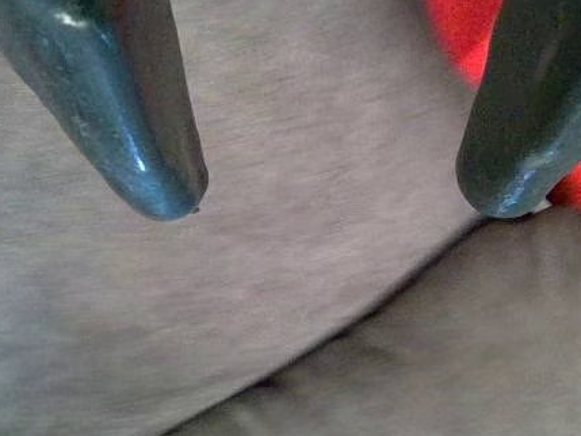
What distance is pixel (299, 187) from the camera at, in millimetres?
250
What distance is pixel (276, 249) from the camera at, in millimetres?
272
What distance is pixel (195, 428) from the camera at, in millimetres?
372
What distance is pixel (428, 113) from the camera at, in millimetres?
251
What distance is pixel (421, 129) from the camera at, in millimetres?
255
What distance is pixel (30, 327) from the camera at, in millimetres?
270
